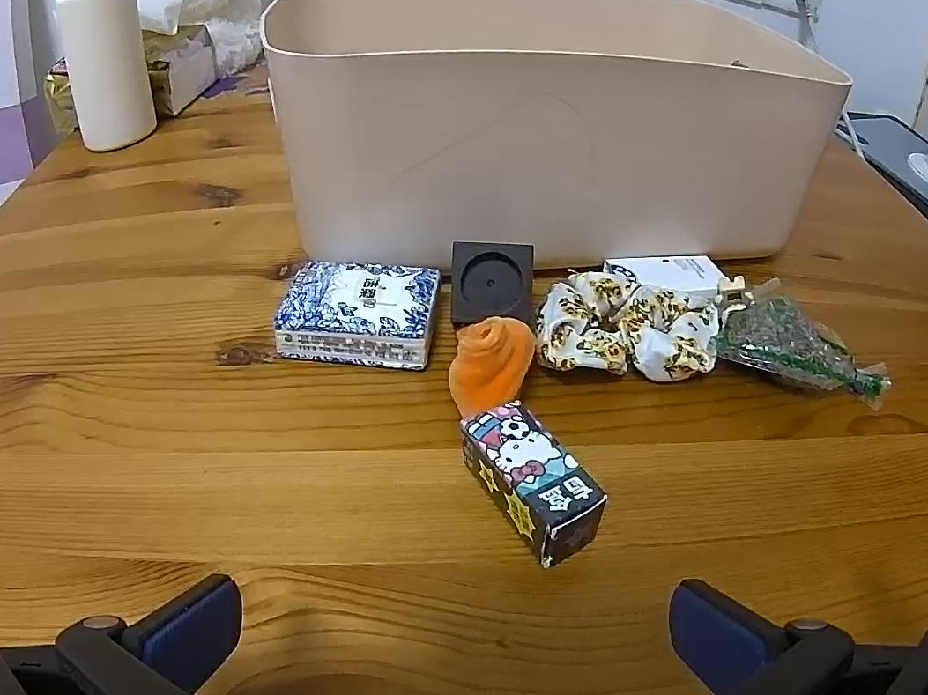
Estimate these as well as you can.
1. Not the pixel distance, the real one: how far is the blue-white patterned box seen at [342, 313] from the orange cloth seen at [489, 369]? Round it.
7 cm
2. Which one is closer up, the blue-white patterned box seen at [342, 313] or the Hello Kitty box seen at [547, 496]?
the Hello Kitty box
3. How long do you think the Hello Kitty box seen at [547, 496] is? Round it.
5 cm
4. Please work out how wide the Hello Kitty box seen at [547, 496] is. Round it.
3 cm
